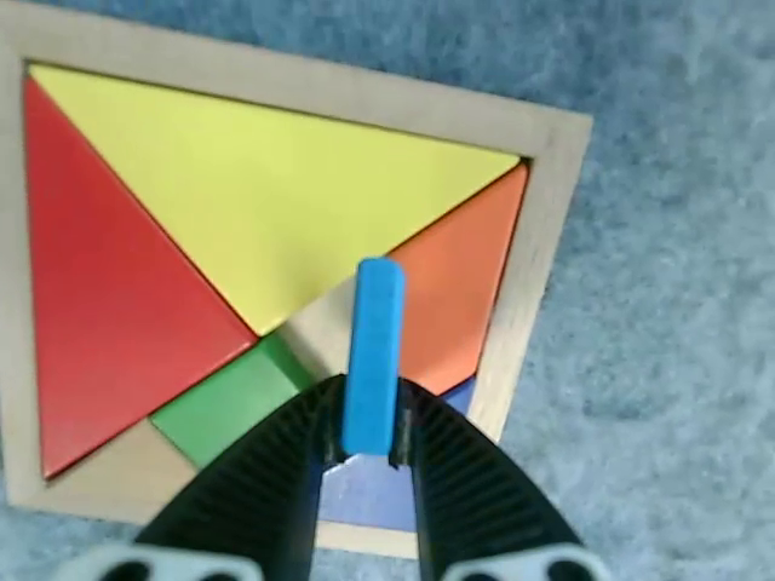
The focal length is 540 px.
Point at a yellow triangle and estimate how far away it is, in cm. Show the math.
Pixel: (267, 182)
Edge pixels: (236, 312), (275, 108)
Size in pixels = sqrt((275 - 236)**2 + (312 - 108)**2) = 208 px
True size ~ 4.4 cm
Depth = focal length * true size / size in pixels = 540 * 4.4 / 208 = 11.4 cm
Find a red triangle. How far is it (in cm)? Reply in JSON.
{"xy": [103, 303], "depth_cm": 12.0}
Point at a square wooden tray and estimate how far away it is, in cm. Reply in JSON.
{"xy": [303, 82], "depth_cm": 10.6}
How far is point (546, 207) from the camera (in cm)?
11.6
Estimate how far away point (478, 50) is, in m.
0.113
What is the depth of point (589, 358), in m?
0.139
